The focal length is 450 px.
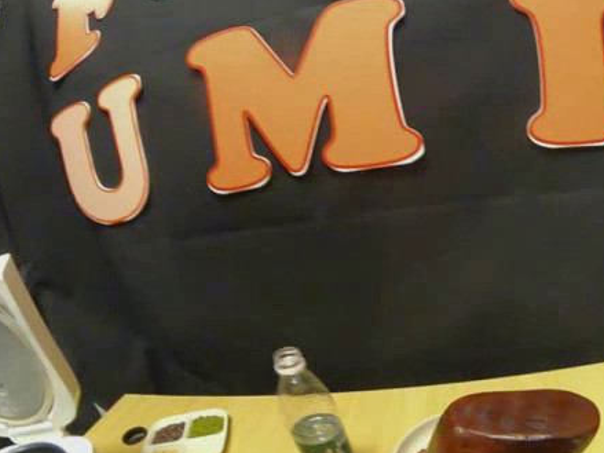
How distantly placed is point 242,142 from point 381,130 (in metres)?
0.229

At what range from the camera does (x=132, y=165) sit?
0.819m

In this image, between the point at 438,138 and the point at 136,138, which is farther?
the point at 136,138

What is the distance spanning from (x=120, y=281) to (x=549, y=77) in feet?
3.028

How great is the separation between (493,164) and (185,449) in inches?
27.46

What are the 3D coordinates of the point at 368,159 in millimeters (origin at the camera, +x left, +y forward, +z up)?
(-96, 667, 117)

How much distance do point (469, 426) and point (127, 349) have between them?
109.2cm

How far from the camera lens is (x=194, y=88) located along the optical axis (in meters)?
0.736

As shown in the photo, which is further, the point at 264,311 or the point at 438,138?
the point at 264,311

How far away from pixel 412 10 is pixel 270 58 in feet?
0.761

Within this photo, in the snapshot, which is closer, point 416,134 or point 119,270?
point 416,134

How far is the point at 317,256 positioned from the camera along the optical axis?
2.420ft

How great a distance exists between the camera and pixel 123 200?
2.787 ft

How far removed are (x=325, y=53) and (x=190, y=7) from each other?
306mm

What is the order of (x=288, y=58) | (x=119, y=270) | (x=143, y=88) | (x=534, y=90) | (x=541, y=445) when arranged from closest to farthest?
(x=541, y=445) → (x=534, y=90) → (x=288, y=58) → (x=143, y=88) → (x=119, y=270)

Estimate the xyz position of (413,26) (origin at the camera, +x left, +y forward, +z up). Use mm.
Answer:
(-139, 592, 344)

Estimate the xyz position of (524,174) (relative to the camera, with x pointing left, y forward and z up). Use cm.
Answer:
(-32.4, 59.5, 9.6)

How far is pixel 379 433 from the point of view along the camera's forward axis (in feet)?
1.827

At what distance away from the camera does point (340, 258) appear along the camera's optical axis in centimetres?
72.4

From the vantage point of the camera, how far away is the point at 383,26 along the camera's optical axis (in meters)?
0.603

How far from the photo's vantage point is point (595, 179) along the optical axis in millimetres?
557

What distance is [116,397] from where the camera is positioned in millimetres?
1103

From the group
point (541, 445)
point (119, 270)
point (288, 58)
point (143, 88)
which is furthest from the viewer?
point (119, 270)
